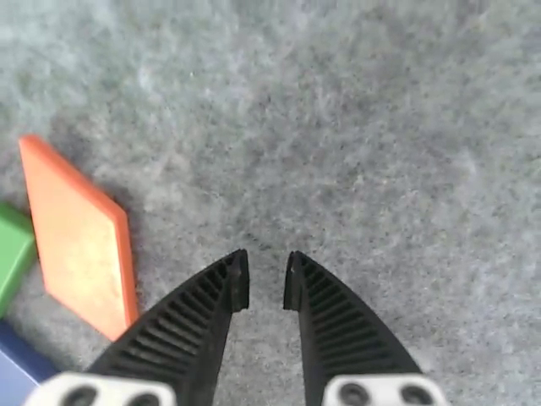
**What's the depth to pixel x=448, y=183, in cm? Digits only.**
12.4

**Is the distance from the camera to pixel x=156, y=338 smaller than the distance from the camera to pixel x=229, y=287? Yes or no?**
Yes.

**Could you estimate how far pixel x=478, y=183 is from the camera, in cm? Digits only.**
12.4

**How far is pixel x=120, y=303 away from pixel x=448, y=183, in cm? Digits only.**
11.1

